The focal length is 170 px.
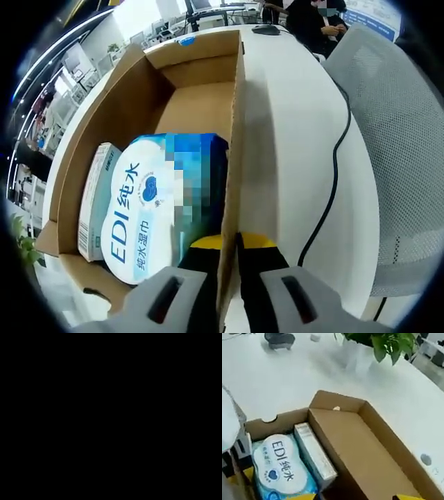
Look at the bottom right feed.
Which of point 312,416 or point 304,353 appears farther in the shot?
point 304,353

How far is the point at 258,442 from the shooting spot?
27.0 centimetres

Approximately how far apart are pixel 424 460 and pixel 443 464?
7.9 centimetres

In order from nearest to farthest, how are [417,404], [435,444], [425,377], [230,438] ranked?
[230,438] → [435,444] → [417,404] → [425,377]

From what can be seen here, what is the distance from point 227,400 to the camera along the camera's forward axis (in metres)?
0.16

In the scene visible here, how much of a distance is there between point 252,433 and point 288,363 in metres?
0.38

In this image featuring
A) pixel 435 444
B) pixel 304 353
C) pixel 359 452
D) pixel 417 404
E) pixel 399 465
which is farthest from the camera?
pixel 304 353

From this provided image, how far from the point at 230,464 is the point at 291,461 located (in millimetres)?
99

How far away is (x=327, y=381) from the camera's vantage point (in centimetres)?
54.0

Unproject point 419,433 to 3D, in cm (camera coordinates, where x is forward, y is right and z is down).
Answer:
(47.4, 27.4, 5.2)

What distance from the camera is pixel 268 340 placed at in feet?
1.95

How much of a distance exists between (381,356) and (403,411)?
213 millimetres

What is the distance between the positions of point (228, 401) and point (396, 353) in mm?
580

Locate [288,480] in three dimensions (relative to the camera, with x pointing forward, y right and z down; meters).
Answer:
(0.223, -0.066, 0.093)

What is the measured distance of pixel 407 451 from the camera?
1.016ft

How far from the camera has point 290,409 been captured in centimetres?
41.0

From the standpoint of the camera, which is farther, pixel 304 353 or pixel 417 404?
pixel 304 353

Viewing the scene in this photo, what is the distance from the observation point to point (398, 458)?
32.1 cm

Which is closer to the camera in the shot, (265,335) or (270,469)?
(270,469)

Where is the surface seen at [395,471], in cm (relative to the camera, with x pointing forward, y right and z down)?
(29.5, 12.0, 10.8)

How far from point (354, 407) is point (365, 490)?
20.8cm

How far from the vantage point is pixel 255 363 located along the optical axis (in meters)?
0.53

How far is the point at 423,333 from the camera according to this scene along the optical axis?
4.34 m
